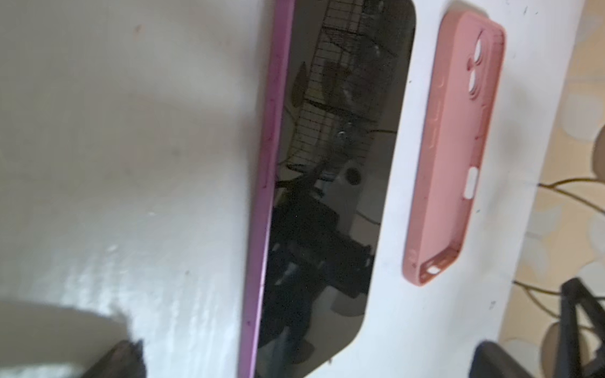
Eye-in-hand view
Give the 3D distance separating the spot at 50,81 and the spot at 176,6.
About 32 millimetres.
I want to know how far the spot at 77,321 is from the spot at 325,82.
About 96 millimetres.
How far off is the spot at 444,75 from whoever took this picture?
About 190 millimetres.
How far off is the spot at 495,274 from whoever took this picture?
About 413 millimetres.
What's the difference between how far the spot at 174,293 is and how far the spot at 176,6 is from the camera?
About 22 millimetres.
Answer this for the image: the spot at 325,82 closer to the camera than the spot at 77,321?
No.
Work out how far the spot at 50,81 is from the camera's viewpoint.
About 72 millimetres.
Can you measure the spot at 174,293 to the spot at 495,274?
About 403 millimetres.
